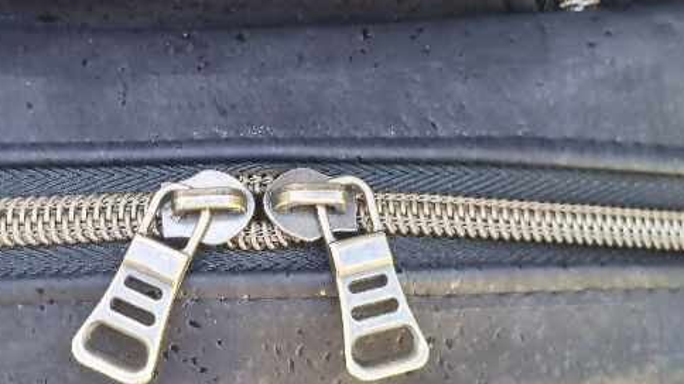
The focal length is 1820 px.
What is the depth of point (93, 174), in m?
0.324
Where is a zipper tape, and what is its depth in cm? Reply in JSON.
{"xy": [127, 223], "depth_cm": 31.7}
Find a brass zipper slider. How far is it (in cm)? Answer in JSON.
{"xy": [157, 273], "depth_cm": 31.2}
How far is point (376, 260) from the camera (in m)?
0.314
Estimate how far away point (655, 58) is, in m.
0.332
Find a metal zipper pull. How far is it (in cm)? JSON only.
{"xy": [354, 268], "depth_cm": 31.3}
